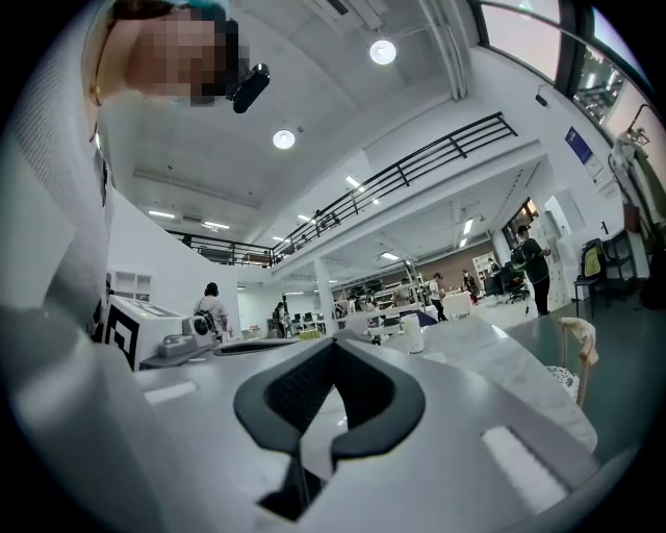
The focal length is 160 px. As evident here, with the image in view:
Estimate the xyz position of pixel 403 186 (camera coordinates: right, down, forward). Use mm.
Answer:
(1400, -1557, 2968)

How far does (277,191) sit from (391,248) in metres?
4.687

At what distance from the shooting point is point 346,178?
5.757 metres

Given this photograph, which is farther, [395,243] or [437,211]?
[395,243]

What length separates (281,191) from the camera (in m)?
5.447

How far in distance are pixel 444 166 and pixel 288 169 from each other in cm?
464.4

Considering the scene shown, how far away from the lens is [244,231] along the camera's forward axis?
762.9 centimetres

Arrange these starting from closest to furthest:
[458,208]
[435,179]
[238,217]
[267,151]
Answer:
1. [435,179]
2. [458,208]
3. [267,151]
4. [238,217]

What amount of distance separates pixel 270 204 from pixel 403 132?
529.3 cm

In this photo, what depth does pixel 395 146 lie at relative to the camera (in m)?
3.173

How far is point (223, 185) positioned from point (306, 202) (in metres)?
3.434

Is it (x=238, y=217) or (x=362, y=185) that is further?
(x=238, y=217)

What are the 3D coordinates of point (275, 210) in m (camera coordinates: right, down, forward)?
(-2.424, -2.007, 5.862)

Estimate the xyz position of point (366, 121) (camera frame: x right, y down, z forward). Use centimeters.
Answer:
(82.0, -376.3, 335.8)

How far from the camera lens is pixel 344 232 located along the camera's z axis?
11.568 feet

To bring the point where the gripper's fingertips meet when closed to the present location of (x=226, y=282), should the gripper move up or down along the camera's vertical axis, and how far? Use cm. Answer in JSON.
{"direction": "down", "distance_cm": 40.9}

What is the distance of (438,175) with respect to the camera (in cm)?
229.7

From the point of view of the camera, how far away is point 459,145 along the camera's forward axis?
221.0cm

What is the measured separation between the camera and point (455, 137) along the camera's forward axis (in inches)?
88.75

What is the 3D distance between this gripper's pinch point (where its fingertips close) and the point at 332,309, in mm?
3777

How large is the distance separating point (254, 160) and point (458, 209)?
19.476 feet

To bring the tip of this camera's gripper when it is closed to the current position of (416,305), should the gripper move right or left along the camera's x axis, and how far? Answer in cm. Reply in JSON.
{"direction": "right", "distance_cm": 141.6}

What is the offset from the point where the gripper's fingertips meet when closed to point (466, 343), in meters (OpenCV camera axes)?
(0.607, 0.324, 0.445)

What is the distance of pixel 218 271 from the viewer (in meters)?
2.910

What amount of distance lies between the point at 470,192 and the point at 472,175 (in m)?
0.348

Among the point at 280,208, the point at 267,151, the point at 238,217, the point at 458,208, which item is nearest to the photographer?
the point at 458,208

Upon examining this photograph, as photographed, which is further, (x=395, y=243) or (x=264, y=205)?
(x=264, y=205)
